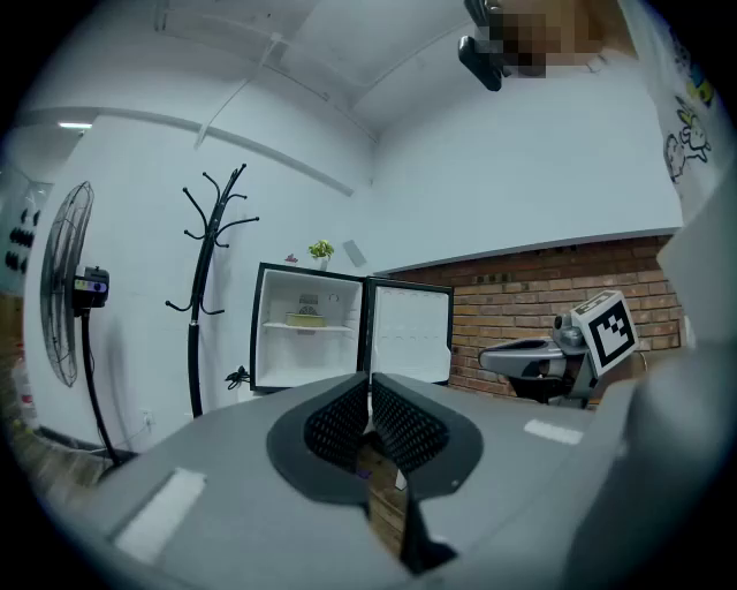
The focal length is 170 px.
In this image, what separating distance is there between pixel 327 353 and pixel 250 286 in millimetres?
596

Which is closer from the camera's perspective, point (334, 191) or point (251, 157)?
point (251, 157)

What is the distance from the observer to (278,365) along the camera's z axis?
720 millimetres

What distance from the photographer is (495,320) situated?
0.778 m

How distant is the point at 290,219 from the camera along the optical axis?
106.2 centimetres

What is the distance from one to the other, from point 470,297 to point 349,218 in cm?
105.1

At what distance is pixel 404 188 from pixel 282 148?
946 millimetres

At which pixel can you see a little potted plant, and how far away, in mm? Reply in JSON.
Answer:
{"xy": [321, 249], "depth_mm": 727}

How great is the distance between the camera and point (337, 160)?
1254 millimetres

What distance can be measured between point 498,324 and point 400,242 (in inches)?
31.18

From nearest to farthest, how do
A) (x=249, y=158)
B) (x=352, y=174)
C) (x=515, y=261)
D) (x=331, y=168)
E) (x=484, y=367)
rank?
(x=484, y=367)
(x=515, y=261)
(x=249, y=158)
(x=331, y=168)
(x=352, y=174)

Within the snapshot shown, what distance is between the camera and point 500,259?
783mm

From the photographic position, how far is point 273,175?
0.981 m

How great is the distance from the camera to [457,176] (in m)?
0.873

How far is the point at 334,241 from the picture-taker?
1235 millimetres

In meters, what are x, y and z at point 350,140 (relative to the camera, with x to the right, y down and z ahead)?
(-0.183, -1.468, 1.354)

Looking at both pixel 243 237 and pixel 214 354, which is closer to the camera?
pixel 214 354

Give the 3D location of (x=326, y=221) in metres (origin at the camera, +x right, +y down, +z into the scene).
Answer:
(-0.319, -0.521, 1.214)
